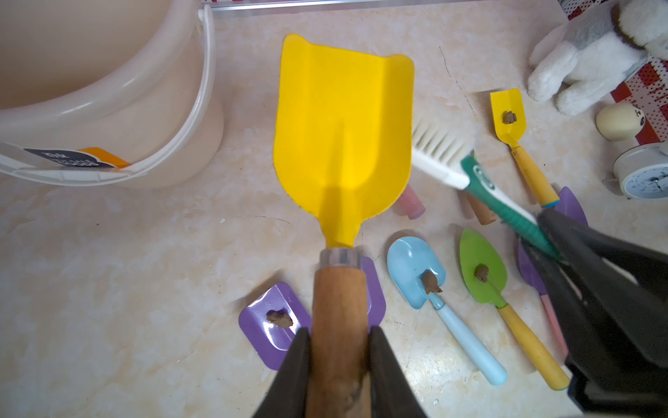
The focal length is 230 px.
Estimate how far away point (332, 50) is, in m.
0.124
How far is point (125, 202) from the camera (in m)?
0.296
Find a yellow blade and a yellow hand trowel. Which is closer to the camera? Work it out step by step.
Yellow blade: at (342, 142), depth ≈ 12.3 cm
Yellow hand trowel: at (509, 116), depth ≈ 41.1 cm
Depths: 12.3 < 41.1
Answer: yellow blade
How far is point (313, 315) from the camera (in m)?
0.087
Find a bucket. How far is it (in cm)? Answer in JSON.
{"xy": [112, 114], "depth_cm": 15.3}
